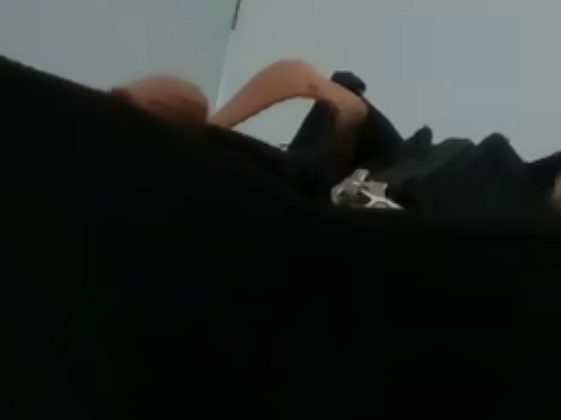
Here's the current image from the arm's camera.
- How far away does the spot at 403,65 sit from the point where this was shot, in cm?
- 93.6 cm.
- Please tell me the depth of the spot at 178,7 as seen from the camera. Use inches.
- 35.4 in.
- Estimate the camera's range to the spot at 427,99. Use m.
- 0.933 m.
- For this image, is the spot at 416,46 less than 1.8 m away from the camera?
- Yes.
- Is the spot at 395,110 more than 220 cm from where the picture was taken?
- No.
